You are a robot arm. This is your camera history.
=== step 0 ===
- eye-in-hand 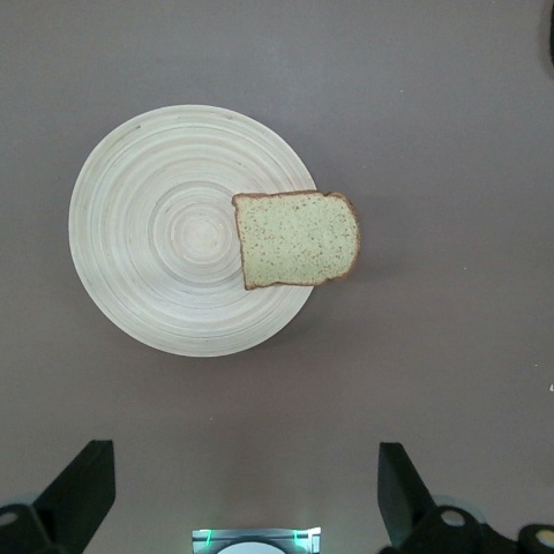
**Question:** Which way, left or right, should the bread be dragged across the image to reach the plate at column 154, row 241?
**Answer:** left

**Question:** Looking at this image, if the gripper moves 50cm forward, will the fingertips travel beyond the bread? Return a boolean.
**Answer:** True

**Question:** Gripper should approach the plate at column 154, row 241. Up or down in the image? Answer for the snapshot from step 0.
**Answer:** up

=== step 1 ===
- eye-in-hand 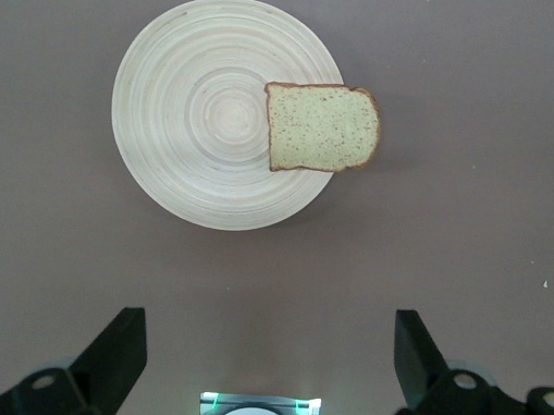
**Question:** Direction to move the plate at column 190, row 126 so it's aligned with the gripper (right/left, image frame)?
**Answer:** right

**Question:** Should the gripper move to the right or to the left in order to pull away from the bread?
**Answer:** left

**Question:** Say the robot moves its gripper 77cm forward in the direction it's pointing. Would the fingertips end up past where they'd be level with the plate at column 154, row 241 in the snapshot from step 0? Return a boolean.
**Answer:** True

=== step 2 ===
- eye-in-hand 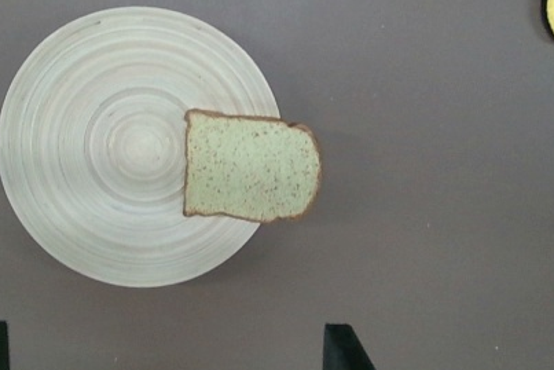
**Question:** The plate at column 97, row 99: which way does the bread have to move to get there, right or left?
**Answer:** left

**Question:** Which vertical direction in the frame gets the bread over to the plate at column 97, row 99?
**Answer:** up

